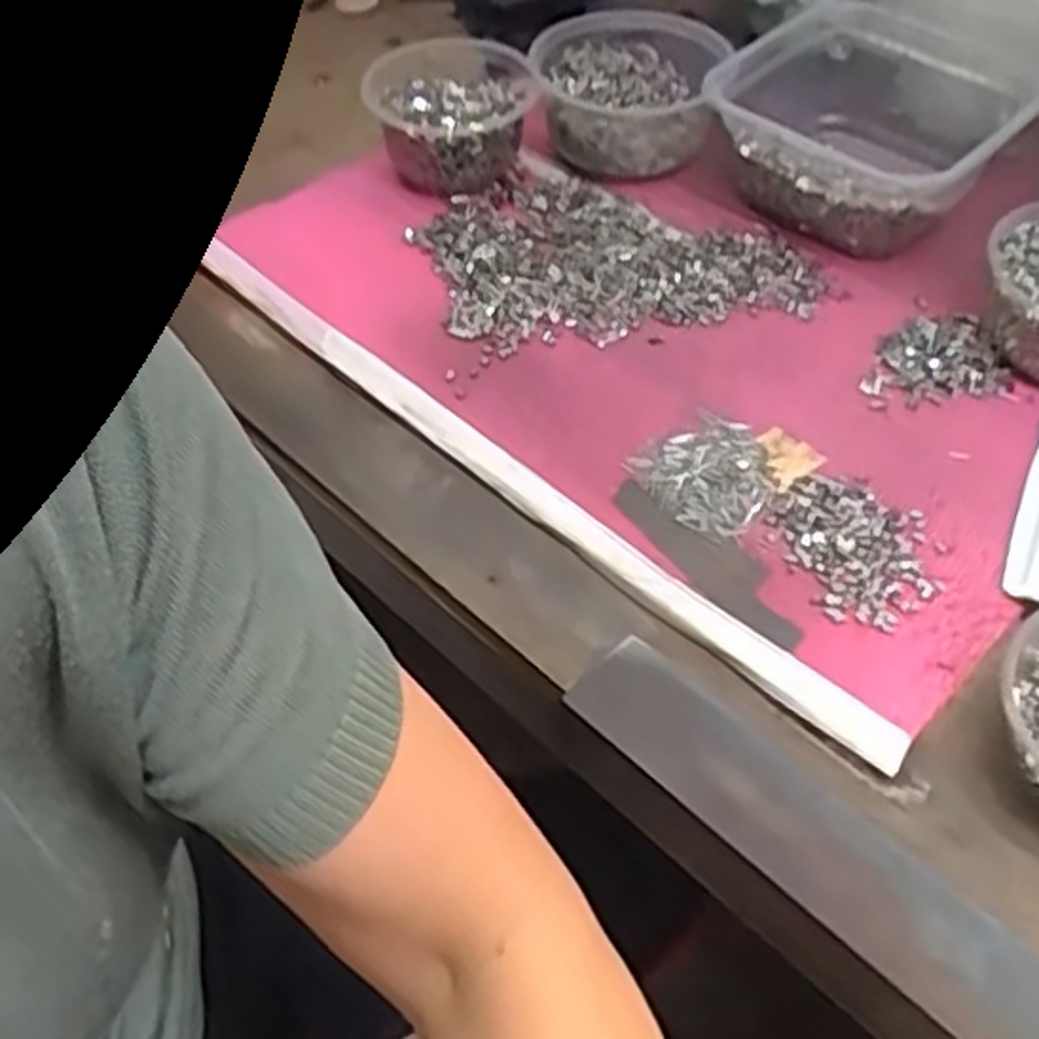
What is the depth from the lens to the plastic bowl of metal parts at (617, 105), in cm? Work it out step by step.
Opposite edges: (528, 54), (730, 54)
Real size parallel to the image plane ≈ 14.0 cm
Apparent size = 730 - 528 = 202 px
Focal length ≈ 1090 px
Depth = focal length × real size / apparent size = 1090 × 14.0 / 202 = 75.5 cm
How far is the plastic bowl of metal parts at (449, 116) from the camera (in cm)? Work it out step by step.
Opposite edges: (361, 98), (537, 98)
Real size parallel to the image plane ≈ 11.9 cm
Apparent size = 537 - 361 = 176 px
Depth = focal length × real size / apparent size = 1090 × 11.9 / 176 = 73.7 cm
